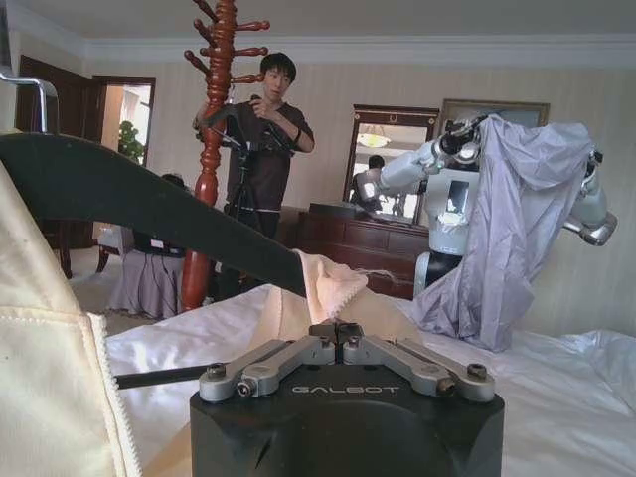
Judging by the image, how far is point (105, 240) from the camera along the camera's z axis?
3.69 m

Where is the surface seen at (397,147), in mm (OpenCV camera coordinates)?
(741, -834, 3458)

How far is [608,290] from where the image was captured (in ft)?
9.74

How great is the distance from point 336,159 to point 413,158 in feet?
8.00

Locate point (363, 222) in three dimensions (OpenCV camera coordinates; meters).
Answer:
(0.396, -0.154, 3.117)

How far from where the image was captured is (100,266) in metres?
3.79

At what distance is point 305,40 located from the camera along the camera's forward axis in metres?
3.72

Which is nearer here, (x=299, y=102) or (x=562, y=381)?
(x=562, y=381)

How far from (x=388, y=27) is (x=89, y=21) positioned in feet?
10.14

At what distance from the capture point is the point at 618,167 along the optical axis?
292.5cm

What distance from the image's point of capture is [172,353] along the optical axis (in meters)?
0.73

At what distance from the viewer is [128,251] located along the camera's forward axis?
2791mm

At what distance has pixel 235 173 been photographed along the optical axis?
7.527ft

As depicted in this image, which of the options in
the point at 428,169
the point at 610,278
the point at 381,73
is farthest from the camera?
the point at 381,73

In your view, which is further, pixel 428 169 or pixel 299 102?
pixel 299 102

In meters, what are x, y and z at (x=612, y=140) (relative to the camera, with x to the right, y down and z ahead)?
(2.275, -0.767, 2.933)

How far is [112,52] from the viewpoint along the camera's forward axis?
4.56 meters

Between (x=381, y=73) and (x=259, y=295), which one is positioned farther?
(x=381, y=73)

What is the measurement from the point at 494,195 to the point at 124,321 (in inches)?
96.91

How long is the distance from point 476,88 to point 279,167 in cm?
202.9

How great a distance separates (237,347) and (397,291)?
7.741 ft

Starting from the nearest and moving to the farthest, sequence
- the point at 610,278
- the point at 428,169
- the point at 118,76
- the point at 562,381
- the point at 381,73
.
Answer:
the point at 562,381
the point at 428,169
the point at 610,278
the point at 381,73
the point at 118,76

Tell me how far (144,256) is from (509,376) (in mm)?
2463
